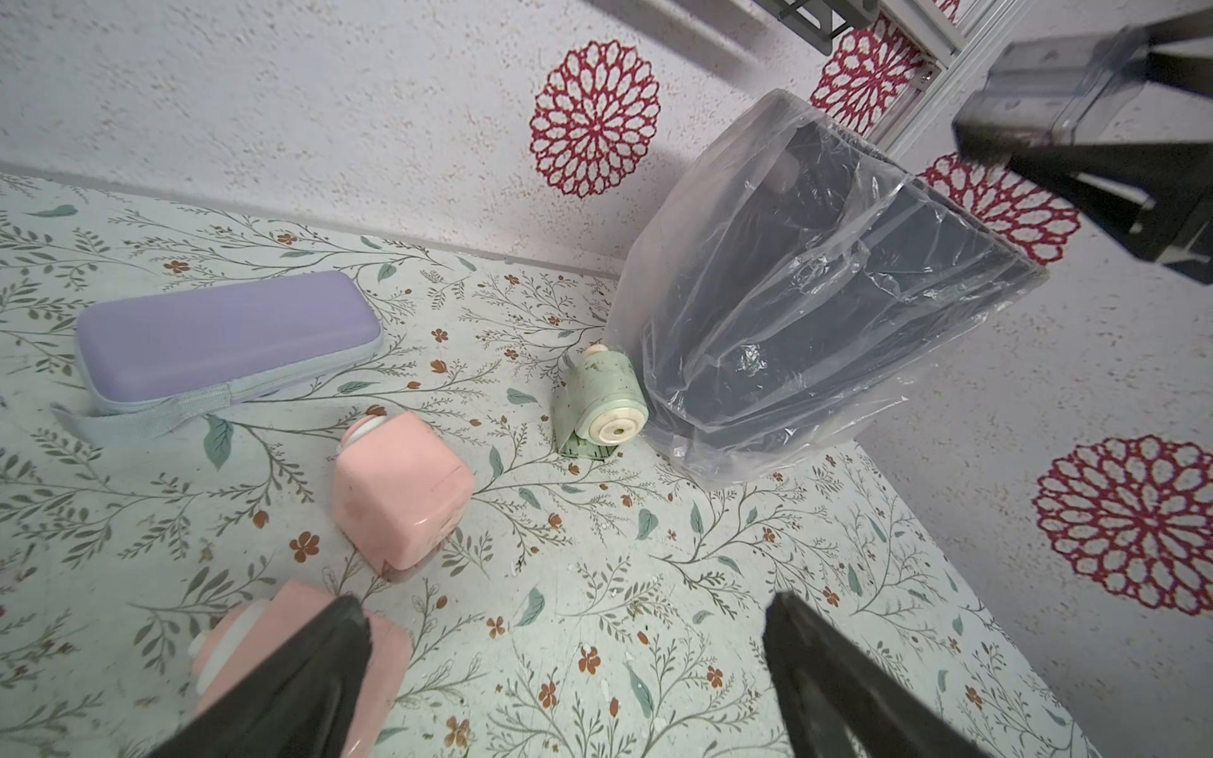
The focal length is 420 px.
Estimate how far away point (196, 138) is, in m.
0.397
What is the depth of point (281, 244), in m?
0.403
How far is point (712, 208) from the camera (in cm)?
34.1
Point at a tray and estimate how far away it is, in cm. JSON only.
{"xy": [1064, 72], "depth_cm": 22.4}
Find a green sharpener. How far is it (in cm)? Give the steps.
Location: (603, 400)
Opposite edges: (585, 457), (620, 352)
Apparent size = √((620 − 585)² + (457 − 352)²) = 111 px
Physical size ≈ 9.8 cm
Depth = focal length × physical size ÷ apparent size = 420 × 9.8 ÷ 111 = 37.1 cm
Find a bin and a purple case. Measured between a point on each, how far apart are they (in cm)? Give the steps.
Bin: at (821, 315), depth ≈ 30.5 cm
Purple case: at (222, 342), depth ≈ 27.1 cm
Gap across the image ≈ 40.3 cm
Depth gap = 30.5 − 27.1 = 3.4 cm
Distance = √(gap across the image² + depth gap²) = √(40.3² + 3.4²) = 40.4 cm
